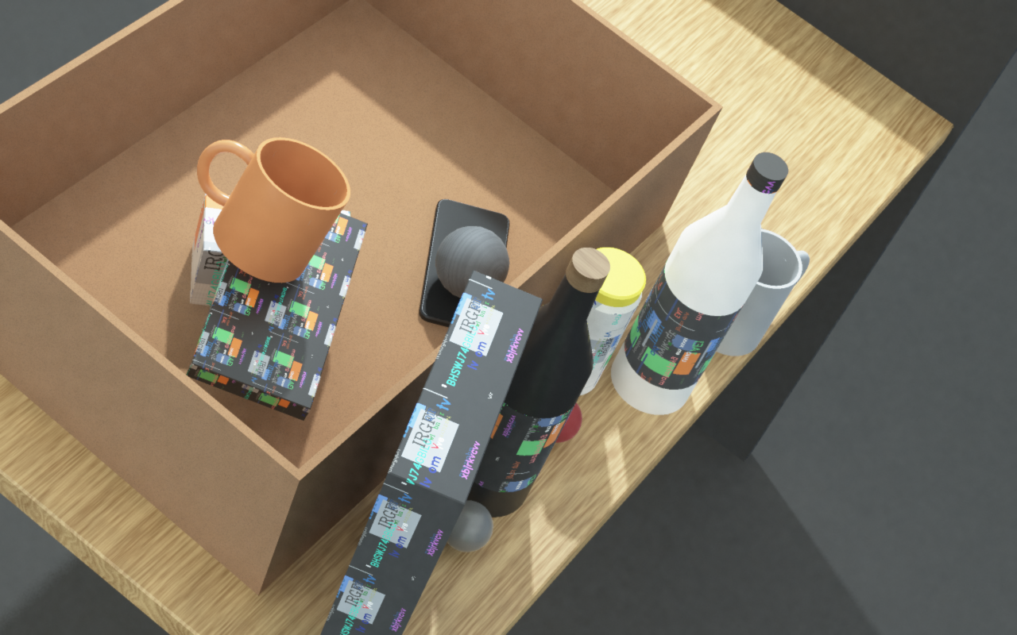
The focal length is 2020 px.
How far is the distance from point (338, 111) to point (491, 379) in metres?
0.621

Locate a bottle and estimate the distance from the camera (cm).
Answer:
(697, 296), 170.5 cm

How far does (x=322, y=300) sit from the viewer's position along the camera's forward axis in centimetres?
168.2

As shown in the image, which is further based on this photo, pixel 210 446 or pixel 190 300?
pixel 190 300

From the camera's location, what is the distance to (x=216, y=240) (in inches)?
64.71

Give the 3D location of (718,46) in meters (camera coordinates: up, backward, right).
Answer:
(0.291, -2.166, 0.225)

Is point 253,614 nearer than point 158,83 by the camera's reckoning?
Yes

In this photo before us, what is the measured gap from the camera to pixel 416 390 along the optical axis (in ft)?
5.237

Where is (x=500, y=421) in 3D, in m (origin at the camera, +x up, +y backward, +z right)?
(-0.084, -1.617, -0.006)

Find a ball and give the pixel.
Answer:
[469,256]

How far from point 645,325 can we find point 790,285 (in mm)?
152

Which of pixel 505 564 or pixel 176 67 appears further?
pixel 176 67

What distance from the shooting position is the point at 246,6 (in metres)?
1.859

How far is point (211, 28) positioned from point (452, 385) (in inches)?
23.09

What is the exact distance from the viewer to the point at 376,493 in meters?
1.698

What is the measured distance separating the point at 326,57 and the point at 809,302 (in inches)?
29.95

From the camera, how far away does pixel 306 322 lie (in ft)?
5.462

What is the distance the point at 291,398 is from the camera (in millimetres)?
1621

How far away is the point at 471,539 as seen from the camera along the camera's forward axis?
65.26 inches
